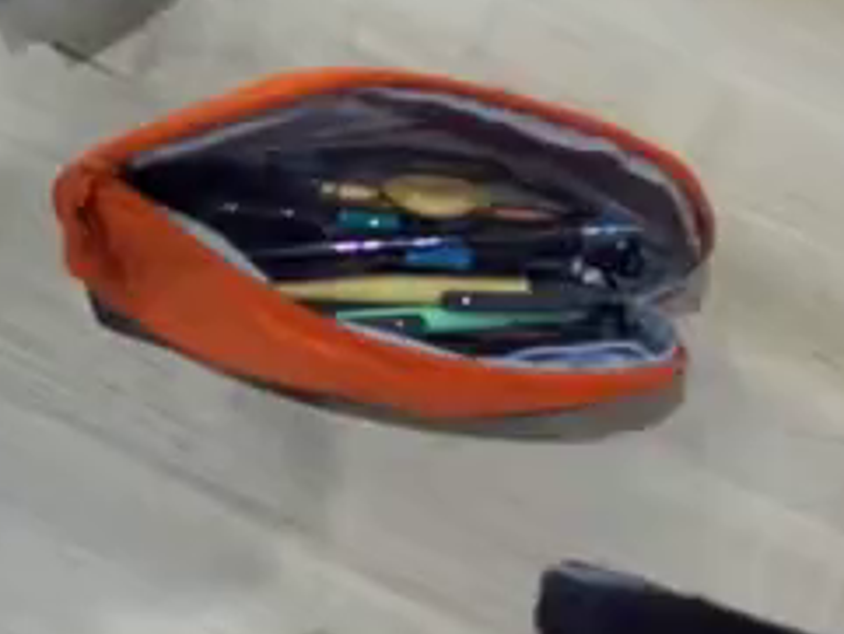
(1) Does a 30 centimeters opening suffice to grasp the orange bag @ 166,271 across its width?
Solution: Yep.
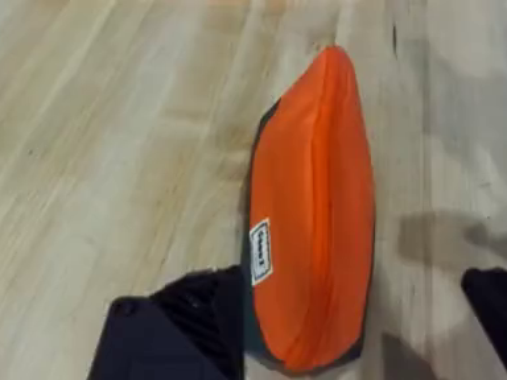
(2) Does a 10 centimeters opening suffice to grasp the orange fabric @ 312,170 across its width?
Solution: Yep.
